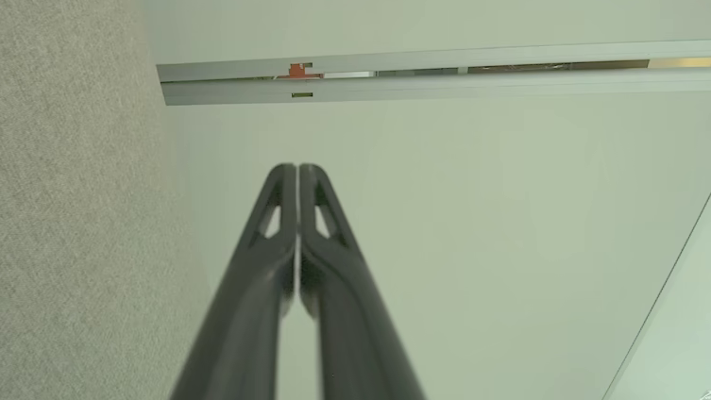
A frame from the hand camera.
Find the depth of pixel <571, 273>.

approximately 79.9 cm

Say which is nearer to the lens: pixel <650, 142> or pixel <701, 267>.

pixel <650, 142>

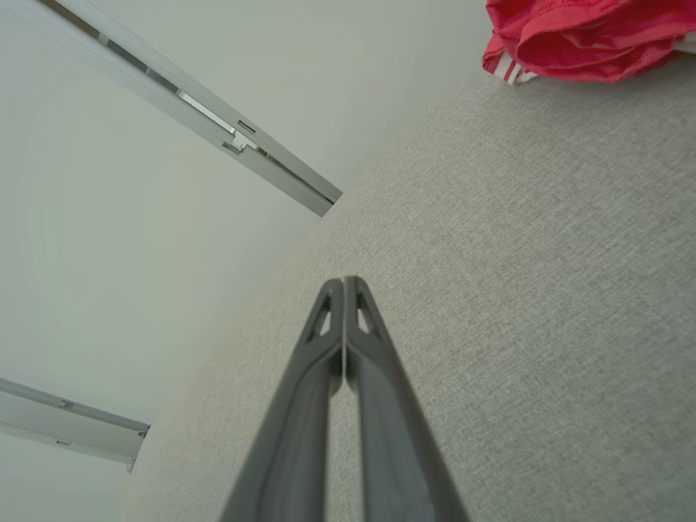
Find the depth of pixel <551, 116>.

approximately 22.5 cm

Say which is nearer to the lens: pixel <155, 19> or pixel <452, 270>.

pixel <452, 270>

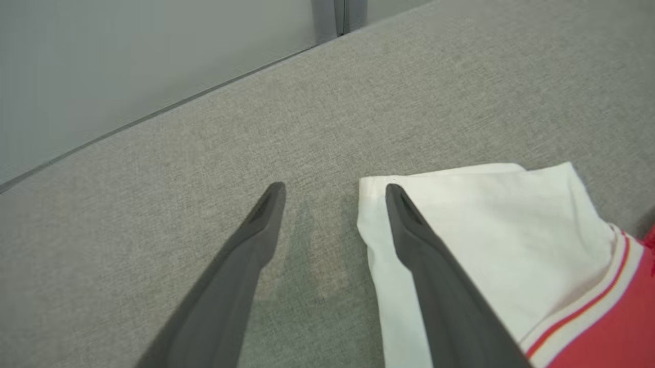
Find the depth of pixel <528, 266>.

approximately 12.8 cm

